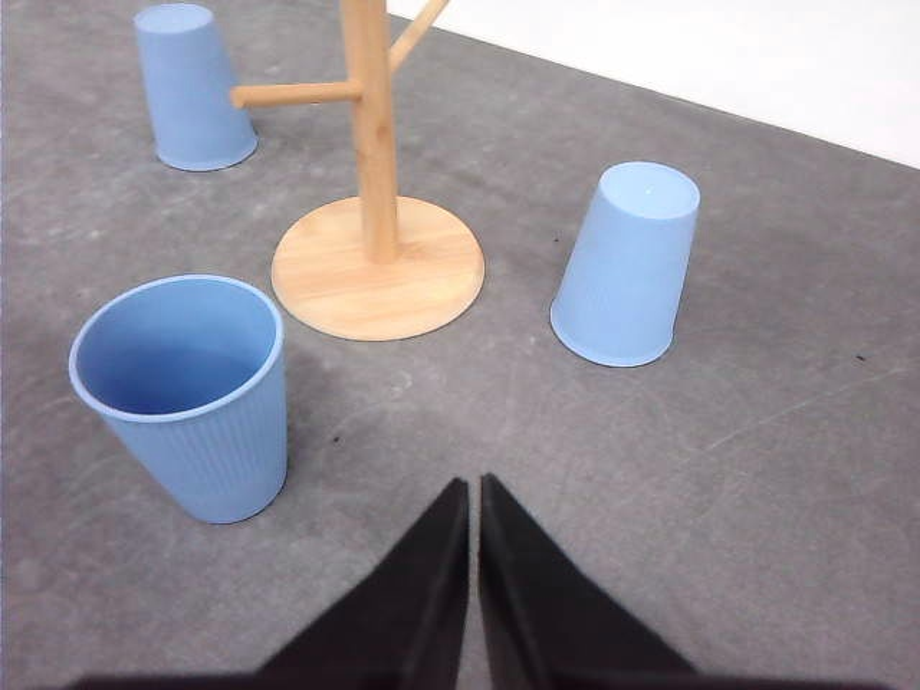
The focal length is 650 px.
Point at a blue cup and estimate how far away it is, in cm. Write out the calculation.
Location: (177, 362)
Opposite edges: (124, 294), (285, 467)
Size in the image = sqrt((285 - 124)**2 + (467 - 294)**2) = 236 px
Physical size ~ 11.2 cm
Distance from the camera = focal length * physical size / size in the image = 650 * 11.2 / 236 = 30.8 cm
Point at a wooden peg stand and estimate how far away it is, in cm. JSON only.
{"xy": [378, 265], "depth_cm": 45.5}
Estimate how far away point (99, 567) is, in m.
0.315
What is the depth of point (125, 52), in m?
0.686
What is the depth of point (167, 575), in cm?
31.4
